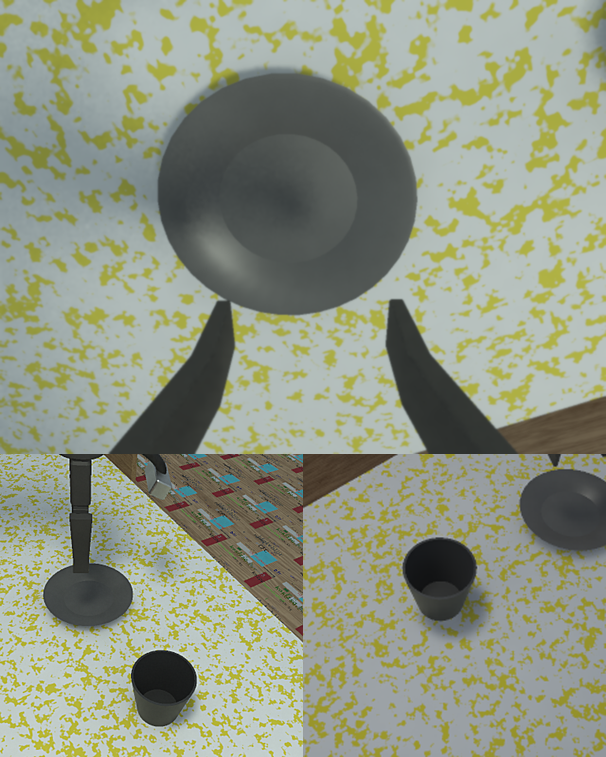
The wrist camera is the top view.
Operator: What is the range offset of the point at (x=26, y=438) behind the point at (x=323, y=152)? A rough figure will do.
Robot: 0.11 m
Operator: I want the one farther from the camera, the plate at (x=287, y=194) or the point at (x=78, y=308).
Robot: The point at (x=78, y=308)
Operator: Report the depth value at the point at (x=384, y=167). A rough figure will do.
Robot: 0.22 m
